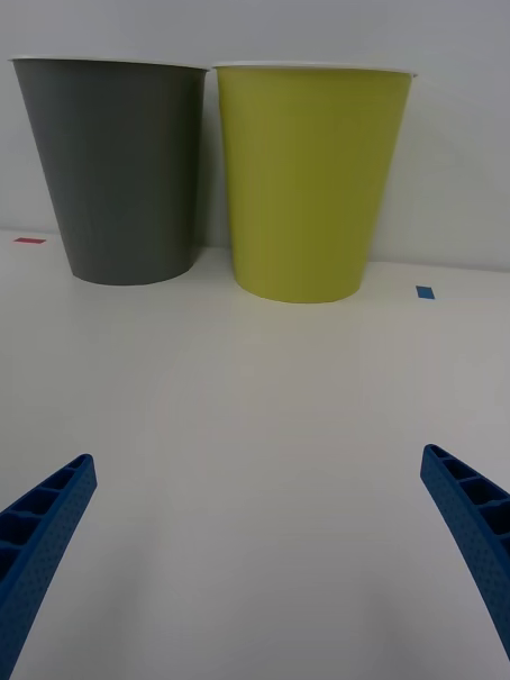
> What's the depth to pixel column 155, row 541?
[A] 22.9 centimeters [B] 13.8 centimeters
A
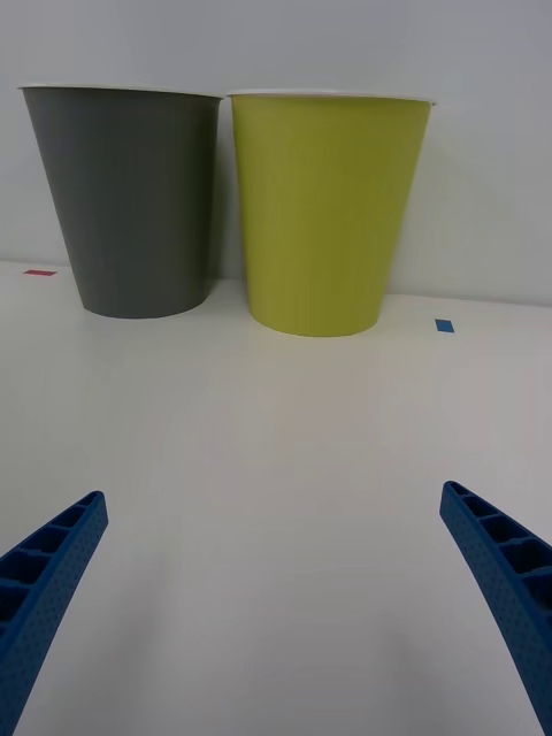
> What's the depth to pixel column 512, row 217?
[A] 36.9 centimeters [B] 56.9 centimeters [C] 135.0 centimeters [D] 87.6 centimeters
B
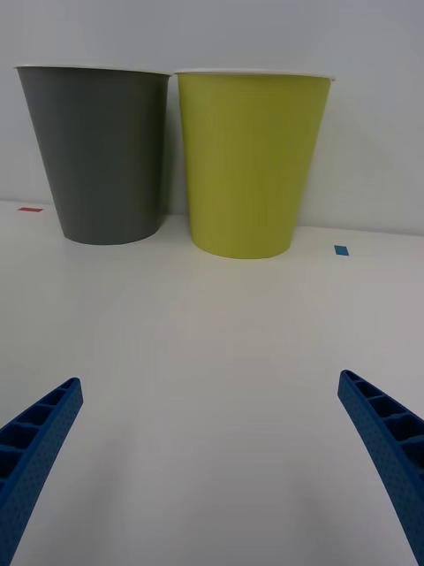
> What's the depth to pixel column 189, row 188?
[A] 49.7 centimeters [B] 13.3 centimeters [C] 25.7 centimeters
A
